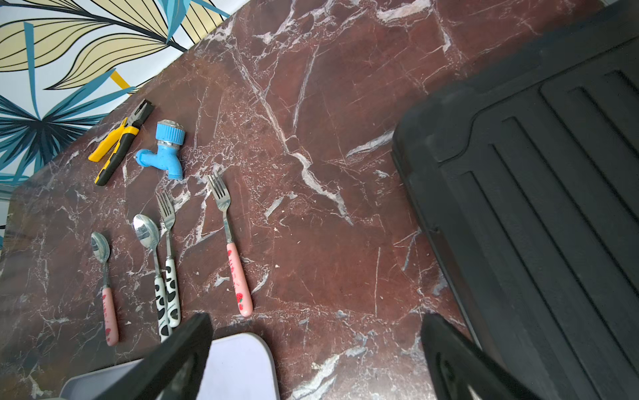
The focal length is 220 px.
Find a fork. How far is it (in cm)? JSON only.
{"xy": [216, 184], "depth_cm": 32.0}
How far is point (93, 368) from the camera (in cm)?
34.2
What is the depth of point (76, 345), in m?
0.37
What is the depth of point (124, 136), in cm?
41.3
